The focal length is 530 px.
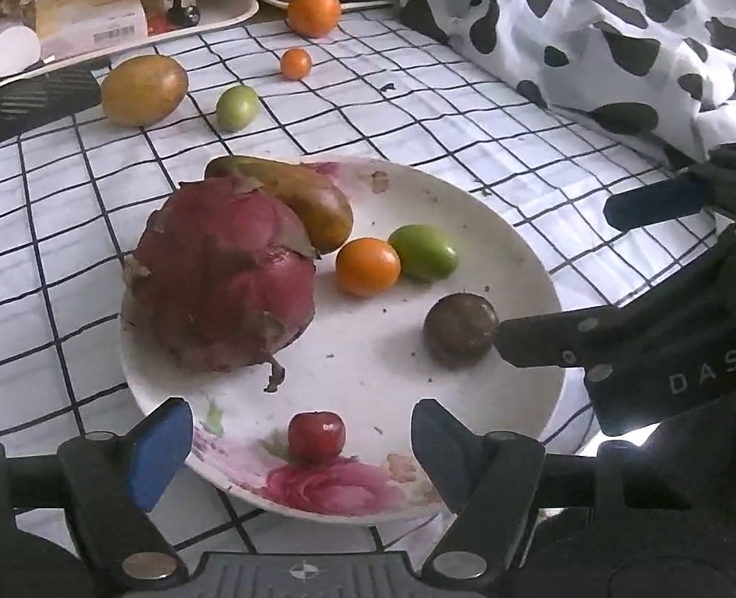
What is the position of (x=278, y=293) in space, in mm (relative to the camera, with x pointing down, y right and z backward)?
(-2, -32, -186)

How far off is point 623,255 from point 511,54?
23.7 cm

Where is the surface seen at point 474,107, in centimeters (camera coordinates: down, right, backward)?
(-15.7, 9.1, -41.2)

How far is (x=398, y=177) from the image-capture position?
29.2 centimetres

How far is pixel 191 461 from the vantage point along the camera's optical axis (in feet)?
0.555

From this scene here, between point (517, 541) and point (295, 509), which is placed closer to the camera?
point (517, 541)

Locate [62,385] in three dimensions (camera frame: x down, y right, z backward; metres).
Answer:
(0.041, -0.140, -0.211)

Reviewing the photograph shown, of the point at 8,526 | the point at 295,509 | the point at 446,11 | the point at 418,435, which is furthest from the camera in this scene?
the point at 446,11

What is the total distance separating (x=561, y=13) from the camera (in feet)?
1.500

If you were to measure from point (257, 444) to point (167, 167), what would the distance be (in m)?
0.204

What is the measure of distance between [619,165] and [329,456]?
34.7 centimetres

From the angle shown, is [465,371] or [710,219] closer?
[465,371]

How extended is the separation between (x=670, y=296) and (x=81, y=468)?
0.151 metres

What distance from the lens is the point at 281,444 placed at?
206 millimetres

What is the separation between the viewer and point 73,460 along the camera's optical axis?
0.084m

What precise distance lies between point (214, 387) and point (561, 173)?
0.290 metres

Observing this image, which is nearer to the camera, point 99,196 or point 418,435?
point 418,435

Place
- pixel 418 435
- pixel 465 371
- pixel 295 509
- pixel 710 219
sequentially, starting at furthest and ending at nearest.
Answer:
pixel 710 219 > pixel 465 371 > pixel 295 509 > pixel 418 435

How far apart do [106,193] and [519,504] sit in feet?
1.000

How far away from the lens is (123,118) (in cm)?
32.3

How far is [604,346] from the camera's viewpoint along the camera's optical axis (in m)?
0.142

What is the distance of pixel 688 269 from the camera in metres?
0.137

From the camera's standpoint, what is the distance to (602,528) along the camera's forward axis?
0.066 metres
